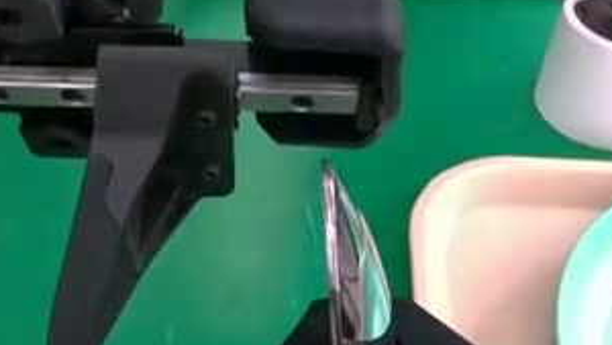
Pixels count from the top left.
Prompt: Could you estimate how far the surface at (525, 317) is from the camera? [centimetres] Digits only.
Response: 33.4

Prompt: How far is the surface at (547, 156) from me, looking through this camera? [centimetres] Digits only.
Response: 43.5

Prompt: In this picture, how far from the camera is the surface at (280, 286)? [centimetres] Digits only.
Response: 35.1

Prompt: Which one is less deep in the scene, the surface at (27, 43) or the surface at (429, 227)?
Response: surface at (27, 43)

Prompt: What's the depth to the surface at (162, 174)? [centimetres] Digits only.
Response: 15.2

